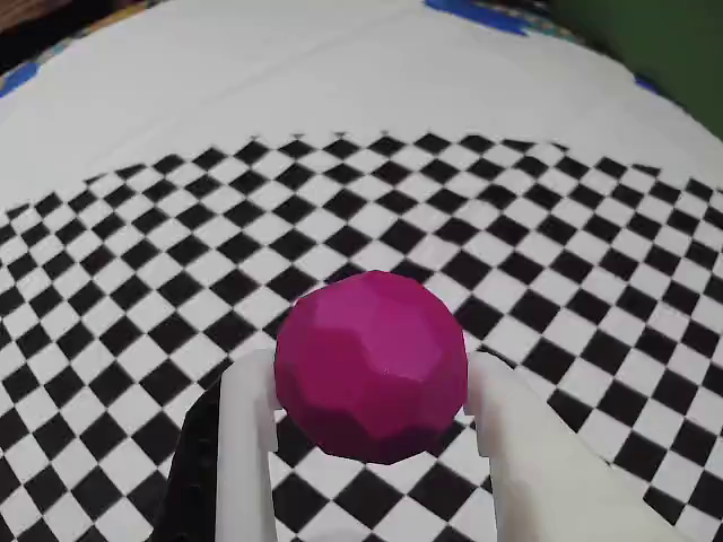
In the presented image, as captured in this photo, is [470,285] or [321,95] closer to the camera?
[470,285]

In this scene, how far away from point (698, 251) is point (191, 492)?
318 mm

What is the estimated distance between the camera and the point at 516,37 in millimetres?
512

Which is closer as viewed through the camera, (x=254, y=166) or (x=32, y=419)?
(x=32, y=419)

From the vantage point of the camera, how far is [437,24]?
1.720ft

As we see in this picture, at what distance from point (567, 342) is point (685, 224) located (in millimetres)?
129

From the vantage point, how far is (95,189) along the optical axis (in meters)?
0.346

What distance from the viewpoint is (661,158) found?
0.388 m

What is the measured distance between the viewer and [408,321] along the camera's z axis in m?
0.107

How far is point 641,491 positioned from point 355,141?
266mm

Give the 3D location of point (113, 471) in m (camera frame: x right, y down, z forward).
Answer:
(-0.121, 0.084, 0.215)

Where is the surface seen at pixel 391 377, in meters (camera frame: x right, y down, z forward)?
(-0.002, 0.018, 0.100)

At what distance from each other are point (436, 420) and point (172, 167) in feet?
1.018

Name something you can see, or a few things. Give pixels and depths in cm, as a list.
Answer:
- pink ball [373, 363]: 10.1 cm

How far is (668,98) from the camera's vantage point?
0.453 meters

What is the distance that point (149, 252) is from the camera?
30.6 cm

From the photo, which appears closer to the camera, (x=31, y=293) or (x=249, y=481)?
(x=249, y=481)

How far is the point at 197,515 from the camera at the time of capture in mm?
76
